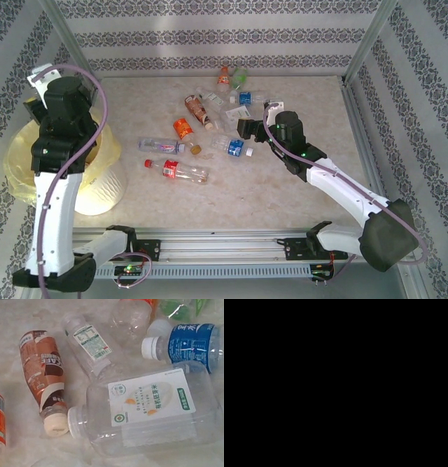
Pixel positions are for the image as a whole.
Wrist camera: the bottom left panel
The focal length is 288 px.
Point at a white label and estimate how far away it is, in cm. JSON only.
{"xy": [154, 408], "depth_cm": 30.2}
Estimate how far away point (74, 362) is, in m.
0.459
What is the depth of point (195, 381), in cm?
30.6
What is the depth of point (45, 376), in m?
0.392
